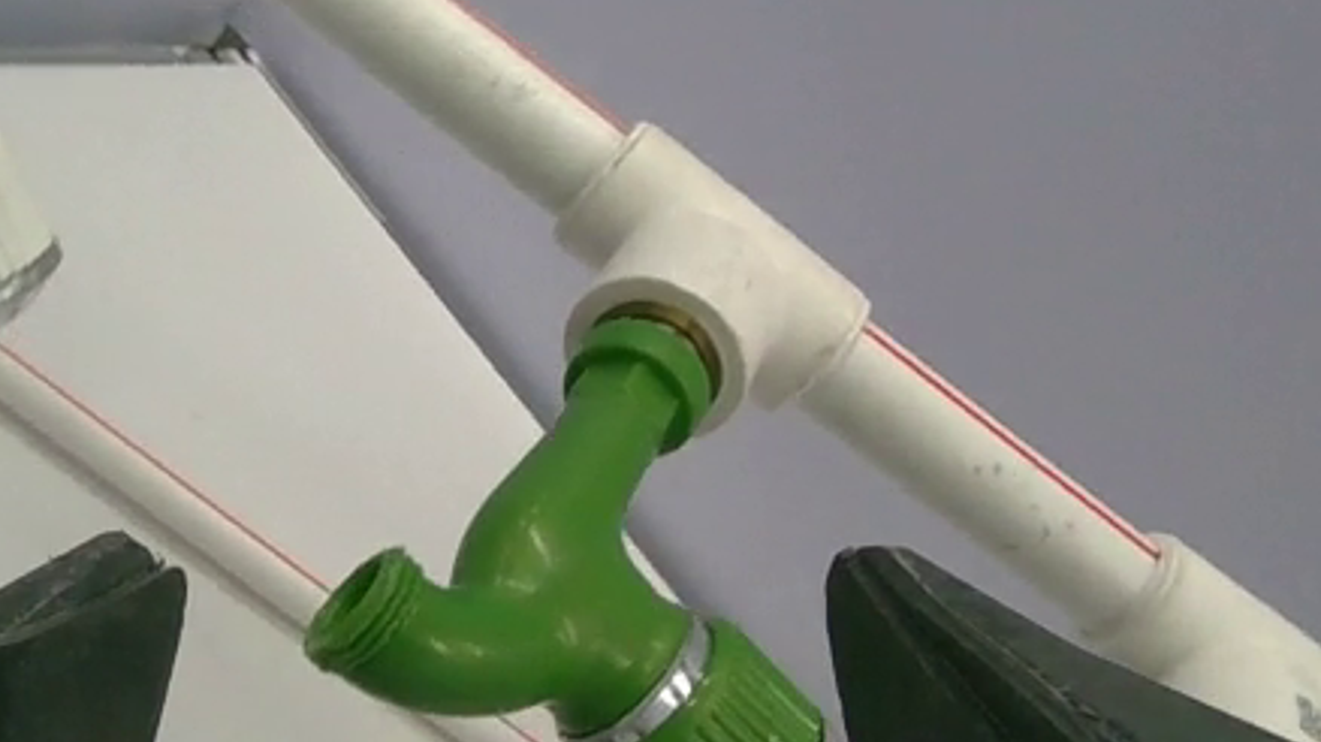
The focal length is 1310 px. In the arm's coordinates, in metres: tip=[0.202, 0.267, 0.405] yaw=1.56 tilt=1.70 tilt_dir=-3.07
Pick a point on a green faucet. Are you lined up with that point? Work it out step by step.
Green faucet: pixel (553, 631)
Spot straight below the gripper: below the image
Error right in the image ≈ 0.030 m
Error up in the image ≈ 0.022 m
Image right, in the arm's axes = (cos(yaw), sin(yaw)) = (cos(1.56), sin(1.56)) = (0.011, 1.000)
Image up, in the arm's axes = (-sin(yaw), cos(yaw)) = (-1.000, 0.011)
Move = error right × image right + error up × image up = 0.030 × (0.011, 1.000) + 0.022 × (-1.000, 0.011) = (-0.022, 0.030) m
Target = tip + move = (0.202, 0.267) + (-0.022, 0.030) = (0.180, 0.297) m
Length of the move = √((-0.022)² + 0.030²) = 0.037 m
Lined up (within 0.02 m)? 0.037 ≥ 0.02, so no
